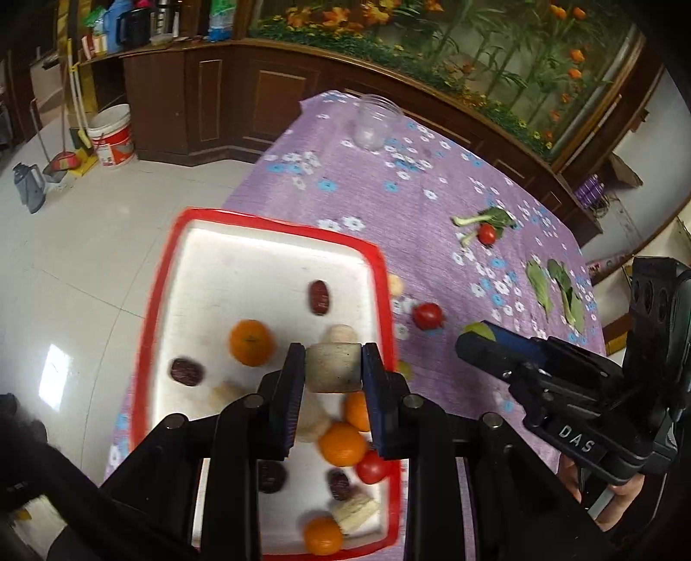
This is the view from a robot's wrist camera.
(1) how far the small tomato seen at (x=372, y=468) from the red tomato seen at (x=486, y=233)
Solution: 37.4 cm
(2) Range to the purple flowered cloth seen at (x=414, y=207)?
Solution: 37.7 cm
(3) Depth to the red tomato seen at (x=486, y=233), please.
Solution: 37.3 cm
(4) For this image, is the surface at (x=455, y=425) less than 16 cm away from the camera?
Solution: Yes
